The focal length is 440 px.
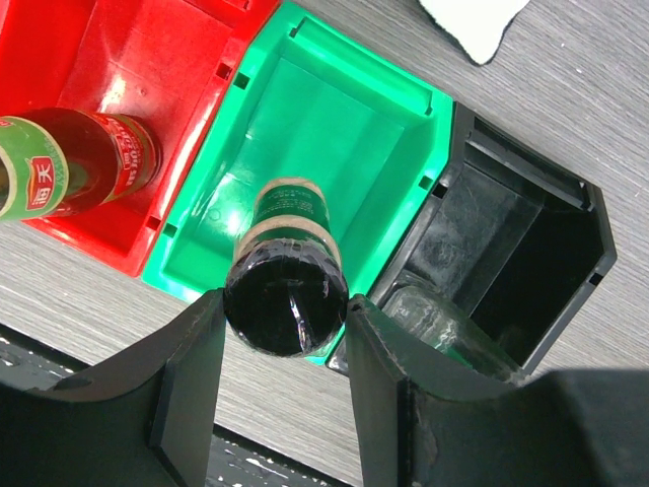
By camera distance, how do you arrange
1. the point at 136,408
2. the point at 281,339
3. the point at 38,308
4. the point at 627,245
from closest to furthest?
the point at 136,408 → the point at 281,339 → the point at 38,308 → the point at 627,245

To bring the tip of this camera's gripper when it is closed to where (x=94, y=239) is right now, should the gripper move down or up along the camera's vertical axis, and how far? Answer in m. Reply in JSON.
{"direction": "up", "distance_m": 0.022}

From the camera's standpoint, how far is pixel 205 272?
0.919 feet

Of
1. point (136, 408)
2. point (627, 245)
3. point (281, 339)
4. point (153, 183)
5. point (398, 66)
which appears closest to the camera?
point (136, 408)

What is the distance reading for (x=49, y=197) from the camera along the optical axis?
0.169 metres

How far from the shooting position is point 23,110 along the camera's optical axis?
0.252 metres

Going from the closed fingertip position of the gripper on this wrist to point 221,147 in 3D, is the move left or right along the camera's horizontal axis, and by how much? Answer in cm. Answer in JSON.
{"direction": "left", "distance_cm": 4.1}

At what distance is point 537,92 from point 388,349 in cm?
29.1

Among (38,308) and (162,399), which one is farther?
(38,308)

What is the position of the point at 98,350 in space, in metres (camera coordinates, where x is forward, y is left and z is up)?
(0.334, 0.180, -0.085)

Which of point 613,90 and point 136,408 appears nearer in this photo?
point 136,408

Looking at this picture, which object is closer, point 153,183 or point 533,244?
point 153,183

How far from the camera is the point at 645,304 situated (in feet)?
1.212

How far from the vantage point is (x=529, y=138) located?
32.6cm

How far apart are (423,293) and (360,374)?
185mm

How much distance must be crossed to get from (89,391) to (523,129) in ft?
1.088

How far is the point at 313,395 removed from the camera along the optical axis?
0.362 meters

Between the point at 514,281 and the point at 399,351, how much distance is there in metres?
0.266

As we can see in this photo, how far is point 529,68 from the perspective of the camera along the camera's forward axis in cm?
31.3

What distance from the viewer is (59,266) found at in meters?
0.315

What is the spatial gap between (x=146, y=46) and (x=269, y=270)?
0.746 feet

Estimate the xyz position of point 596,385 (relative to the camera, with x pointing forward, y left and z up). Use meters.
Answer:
(0.035, -0.021, -0.011)

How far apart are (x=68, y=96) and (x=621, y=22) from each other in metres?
0.378

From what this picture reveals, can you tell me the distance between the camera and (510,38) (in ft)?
1.008

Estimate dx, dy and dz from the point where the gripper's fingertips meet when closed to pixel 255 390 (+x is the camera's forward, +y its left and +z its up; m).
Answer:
(0.207, 0.043, -0.100)

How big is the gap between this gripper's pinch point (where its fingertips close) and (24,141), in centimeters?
11.5

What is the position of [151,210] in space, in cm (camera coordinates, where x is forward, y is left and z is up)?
(23.4, 9.5, 1.8)
